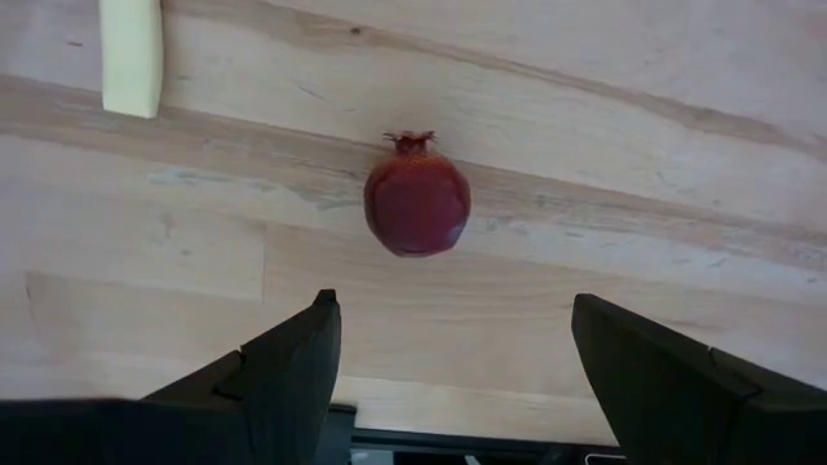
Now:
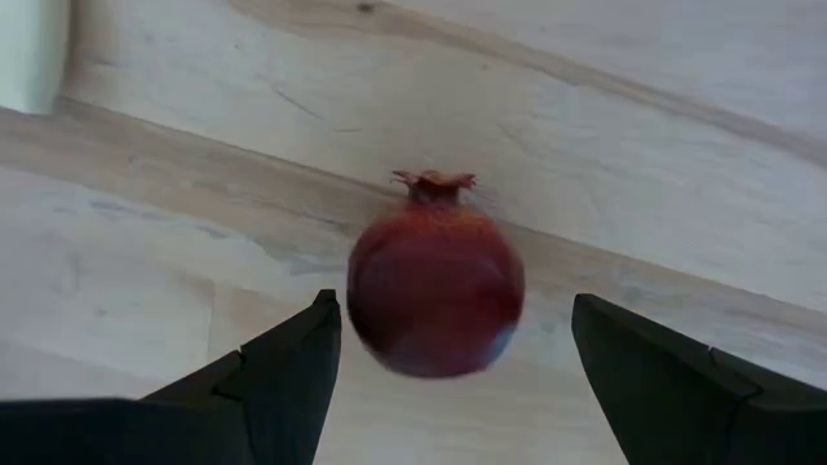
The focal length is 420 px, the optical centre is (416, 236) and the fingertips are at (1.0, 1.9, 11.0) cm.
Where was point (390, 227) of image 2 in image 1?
[388, 168]
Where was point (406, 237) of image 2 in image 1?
[399, 170]
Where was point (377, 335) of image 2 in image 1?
[386, 233]
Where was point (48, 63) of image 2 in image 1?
[156, 83]
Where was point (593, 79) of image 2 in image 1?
[501, 65]
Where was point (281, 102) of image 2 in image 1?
[304, 95]
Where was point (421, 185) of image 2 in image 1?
[403, 140]
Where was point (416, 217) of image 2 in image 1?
[402, 161]
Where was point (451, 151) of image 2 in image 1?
[417, 117]
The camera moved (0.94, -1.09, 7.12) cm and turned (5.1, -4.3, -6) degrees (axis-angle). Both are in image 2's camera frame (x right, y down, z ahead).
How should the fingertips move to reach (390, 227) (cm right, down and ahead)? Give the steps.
Same point in image 1: (388, 168)
Lens distortion: small
Without the rotation = (388, 168) rotated by (-5.1, 4.3, 6) degrees = (425, 205)
Shift in x = 425 - 390 = 35 px
Pixels from centre = 425 - 416 = 9 px
Depth = (focal length · move right - pixels from centre · move ahead) / shift = (420 · 0.94 - 9 · 7.12) / 35 = (394.8 - 64.08) / 35 = 330.72 / 35 = 9.4 cm
Right of the camera = (x - centre x) · depth / focal length = (390 - 416) · 9.4 / 420 = -0.6 cm
Down from the camera = (y - centre y) · depth / focal length = (227 - 236) · 9.4 / 420 = -0.2 cm
Offset = (right, down, depth) - fingertips = (-0.6, -0.2, 9.4) - (1.0, 1.9, 11.0) = (-1.6, -2.1, -1.6) cm
Between the fingers? no
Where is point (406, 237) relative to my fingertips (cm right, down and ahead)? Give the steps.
Same point in image 1: (399, 170)
Lens distortion: small
Without the rotation = (399, 170) rotated by (-5.1, 4.3, 6) degrees = (435, 208)
Shift in x = 435 - 406 = 29 px
Pixels from centre = 435 - 416 = 19 px
Depth = (focal length · move right - pixels from centre · move ahead) / shift = (420 · 0.94 - 19 · 7.12) / 29 = (394.8 - 135.28) / 29 = 259.52 / 29 = 8.9 cm
Right of the camera = (x - centre x) · depth / focal length = (406 - 416) · 8.9 / 420 = -0.2 cm
Down from the camera = (y - centre y) · depth / focal length = (237 - 236) · 8.9 / 420 = 0.0 cm
Offset = (right, down, depth) - fingertips = (-0.2, 0.0, 8.9) - (1.0, 1.9, 11.0) = (-1.2, -1.9, -2.1) cm
Between the fingers? no
